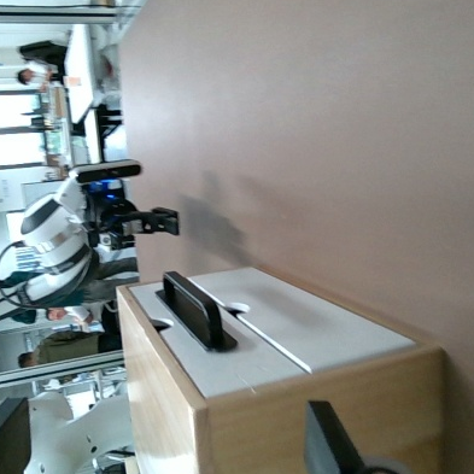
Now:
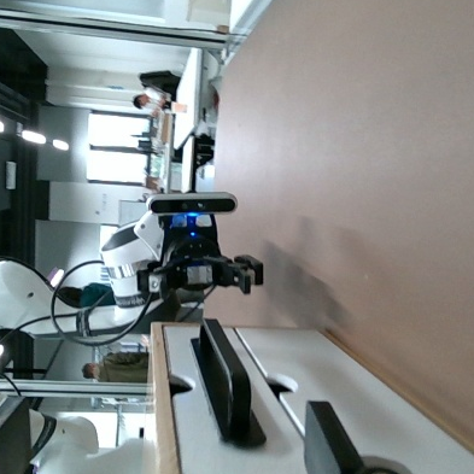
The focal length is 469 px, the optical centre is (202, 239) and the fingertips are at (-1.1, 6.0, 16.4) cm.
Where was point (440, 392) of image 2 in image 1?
[351, 290]
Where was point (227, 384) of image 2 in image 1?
[201, 312]
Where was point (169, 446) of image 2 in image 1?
[171, 361]
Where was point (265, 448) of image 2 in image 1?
[238, 348]
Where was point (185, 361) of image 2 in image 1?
[157, 308]
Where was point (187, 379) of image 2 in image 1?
[164, 320]
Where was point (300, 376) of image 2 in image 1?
[249, 301]
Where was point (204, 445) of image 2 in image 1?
[196, 355]
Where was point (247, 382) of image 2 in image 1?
[216, 308]
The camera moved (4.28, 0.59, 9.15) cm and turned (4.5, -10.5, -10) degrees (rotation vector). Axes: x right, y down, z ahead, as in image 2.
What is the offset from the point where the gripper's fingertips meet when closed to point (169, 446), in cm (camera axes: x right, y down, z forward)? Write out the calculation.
In image 1: (171, 361)
Lens distortion: small
With the camera's turn undone = (171, 361) rotated by (-4.5, 10.5, 10) degrees = (233, 401)
Disparity in x = 233 − 169 = 64 px
Pixels from centre = 233 − 202 = 31 px
Depth = (focal length × move right − pixels from centre × move ahead) / disparity = (469 × 4.28 − 31 × 9.15) / 64 = (2007.32 − 283.65) / 64 = 1723.67 / 64 = 26.9 cm
Right of the camera = (x − centre x) × depth / focal length = (169 − 202) × 26.9 / 469 = -1.9 cm
Down from the camera = (y − centre y) × depth / focal length = (446 − 239) × 26.9 / 469 = 11.9 cm
From the fingertips = (right, down, depth) − fingertips = (-1.9, 11.9, 26.9) − (-1.1, 6.0, 16.4) = (-0.8, 5.9, 10.5) cm
Between the fingers? no
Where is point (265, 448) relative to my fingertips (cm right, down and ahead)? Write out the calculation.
In image 1: (238, 348)
Lens distortion: small
With the camera's turn undone = (238, 348) rotated by (-4.5, 10.5, 10) degrees = (304, 404)
Disparity in y = 404 − 448 = -44 px
Pixels from centre = 404 − 239 = 165 px
Depth = (focal length × move down − pixels from centre × move ahead) / disparity = (469 × 0.59 − 165 × 9.15) / (-44) = (276.71 − 1509.75) / (-44) = -1233.04 / (-44) = 28.0 cm
Right of the camera = (x − centre x) × depth / focal length = (265 − 202) × 28.0 / 469 = 3.8 cm
Down from the camera = (y − centre y) × depth / focal length = (448 − 239) × 28.0 / 469 = 12.5 cm
From the fingertips = (right, down, depth) − fingertips = (3.8, 12.5, 28.0) − (-1.1, 6.0, 16.4) = (4.9, 6.5, 11.6) cm
Between the fingers? no
